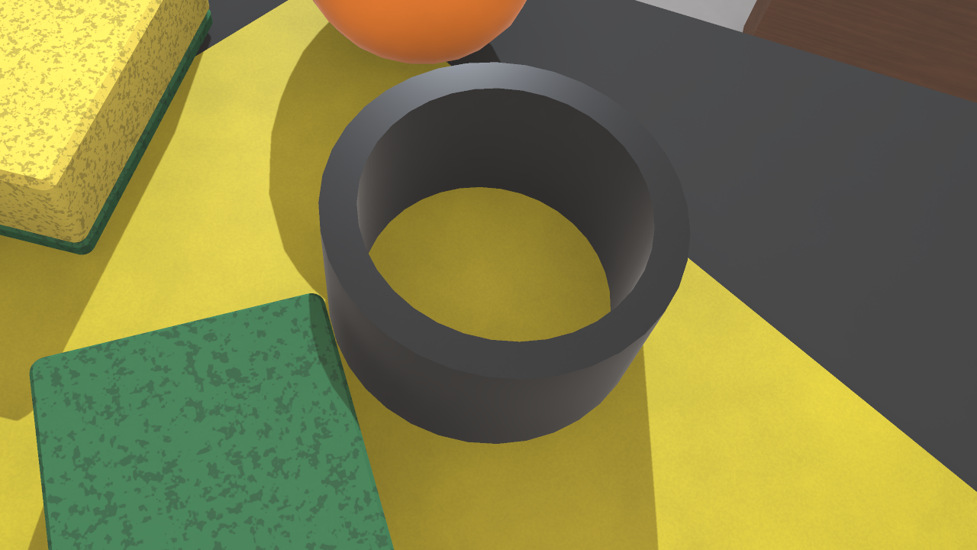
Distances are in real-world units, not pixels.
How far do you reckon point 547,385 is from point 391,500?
5.8 cm.
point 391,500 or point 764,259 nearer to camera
Point 391,500.
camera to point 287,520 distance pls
18.9 cm.
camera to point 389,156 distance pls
23.8 cm.
